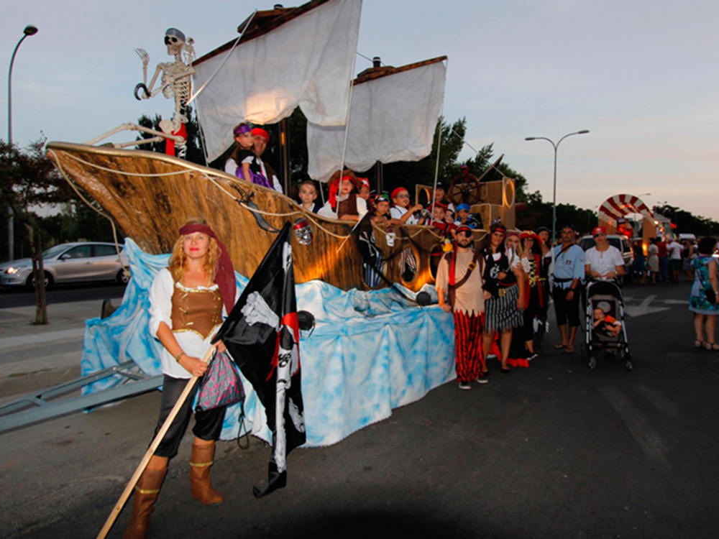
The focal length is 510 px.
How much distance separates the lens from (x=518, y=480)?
3553 millimetres

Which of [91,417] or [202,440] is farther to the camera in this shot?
[91,417]

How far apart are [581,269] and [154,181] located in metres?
5.82

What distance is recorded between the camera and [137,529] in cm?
290

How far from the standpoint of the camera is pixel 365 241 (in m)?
5.89

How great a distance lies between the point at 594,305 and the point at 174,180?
552cm

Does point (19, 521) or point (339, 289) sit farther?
point (339, 289)

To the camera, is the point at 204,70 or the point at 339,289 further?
the point at 204,70

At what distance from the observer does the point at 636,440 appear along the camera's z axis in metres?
4.20

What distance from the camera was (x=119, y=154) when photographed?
3.89m

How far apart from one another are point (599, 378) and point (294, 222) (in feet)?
13.8

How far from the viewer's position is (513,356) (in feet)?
22.3

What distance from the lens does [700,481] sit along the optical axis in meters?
3.45

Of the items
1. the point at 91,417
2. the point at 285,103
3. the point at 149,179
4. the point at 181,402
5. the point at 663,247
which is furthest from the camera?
the point at 663,247

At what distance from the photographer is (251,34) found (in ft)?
20.5

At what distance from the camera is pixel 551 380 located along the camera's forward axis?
608cm

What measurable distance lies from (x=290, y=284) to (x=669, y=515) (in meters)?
2.78

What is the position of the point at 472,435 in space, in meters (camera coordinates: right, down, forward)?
(0.99, 1.45, 4.41)

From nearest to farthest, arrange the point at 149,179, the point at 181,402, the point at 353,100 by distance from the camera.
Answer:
the point at 181,402 < the point at 149,179 < the point at 353,100

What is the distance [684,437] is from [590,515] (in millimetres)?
1785

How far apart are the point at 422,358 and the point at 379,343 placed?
86 cm

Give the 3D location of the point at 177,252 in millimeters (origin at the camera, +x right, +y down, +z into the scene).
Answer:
(-1075, -100, 3038)

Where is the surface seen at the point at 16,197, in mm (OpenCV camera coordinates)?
(-6203, -1297, 9371)
